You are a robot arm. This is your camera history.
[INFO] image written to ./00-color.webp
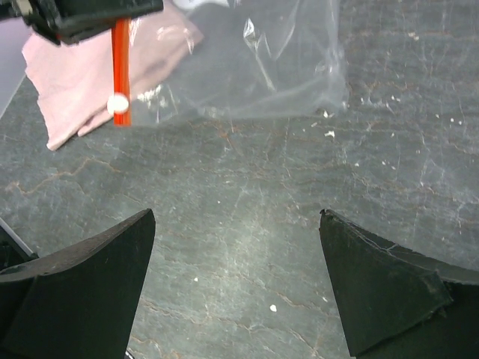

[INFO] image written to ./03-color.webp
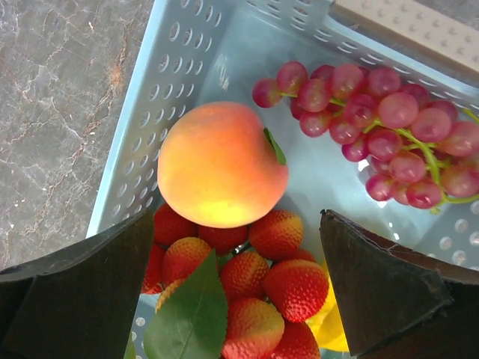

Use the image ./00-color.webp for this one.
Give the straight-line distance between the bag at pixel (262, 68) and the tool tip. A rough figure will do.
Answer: That's about 11in.
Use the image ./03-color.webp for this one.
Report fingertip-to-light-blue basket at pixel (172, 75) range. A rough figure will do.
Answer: approx 3in
